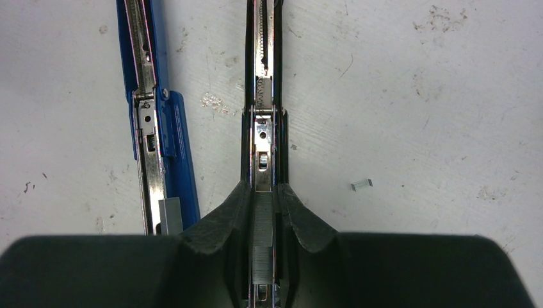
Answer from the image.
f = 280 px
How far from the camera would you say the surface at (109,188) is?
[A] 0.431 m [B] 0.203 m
B
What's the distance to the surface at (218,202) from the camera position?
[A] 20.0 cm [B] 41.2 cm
A
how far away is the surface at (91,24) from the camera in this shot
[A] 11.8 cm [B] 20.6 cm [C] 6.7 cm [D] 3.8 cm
B
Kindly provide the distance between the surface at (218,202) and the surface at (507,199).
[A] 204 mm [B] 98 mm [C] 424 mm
A
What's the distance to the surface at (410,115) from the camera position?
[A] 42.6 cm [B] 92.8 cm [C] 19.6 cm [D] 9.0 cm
C
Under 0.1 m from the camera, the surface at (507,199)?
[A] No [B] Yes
A
